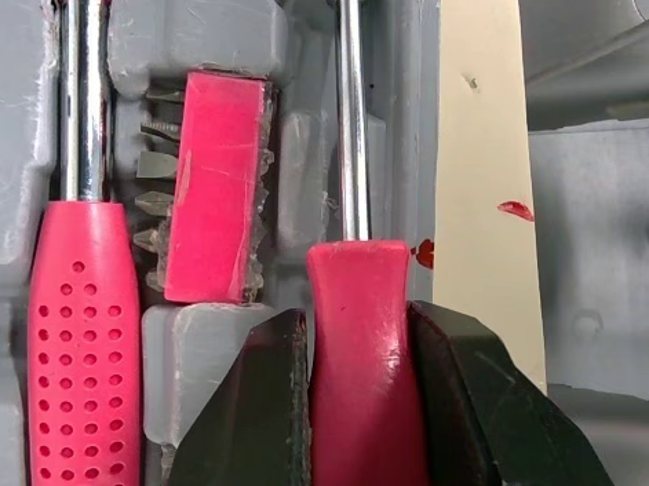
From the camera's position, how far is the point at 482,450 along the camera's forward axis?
0.198 feet

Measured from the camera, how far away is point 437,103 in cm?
11.3

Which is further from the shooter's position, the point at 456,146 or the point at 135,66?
the point at 456,146

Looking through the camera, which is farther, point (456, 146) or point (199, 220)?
point (456, 146)

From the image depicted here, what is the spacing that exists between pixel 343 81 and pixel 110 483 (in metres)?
0.091

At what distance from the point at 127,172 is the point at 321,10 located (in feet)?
0.173

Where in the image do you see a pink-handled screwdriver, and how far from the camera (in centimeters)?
(86, 354), 9.9 centimeters

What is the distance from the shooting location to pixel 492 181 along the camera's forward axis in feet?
0.442

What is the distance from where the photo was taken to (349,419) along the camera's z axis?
8.1 centimetres

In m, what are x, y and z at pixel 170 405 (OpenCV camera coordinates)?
(-0.030, 0.032, 0.102)

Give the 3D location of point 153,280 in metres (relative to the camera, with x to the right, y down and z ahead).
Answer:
(-0.034, 0.007, 0.105)

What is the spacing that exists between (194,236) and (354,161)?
0.112ft

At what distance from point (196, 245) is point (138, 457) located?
0.144 feet

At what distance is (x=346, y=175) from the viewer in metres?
0.107

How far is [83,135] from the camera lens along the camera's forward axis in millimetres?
104

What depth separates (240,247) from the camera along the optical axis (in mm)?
105

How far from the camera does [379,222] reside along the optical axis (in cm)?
11.1

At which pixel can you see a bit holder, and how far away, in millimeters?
[208, 189], 104 millimeters
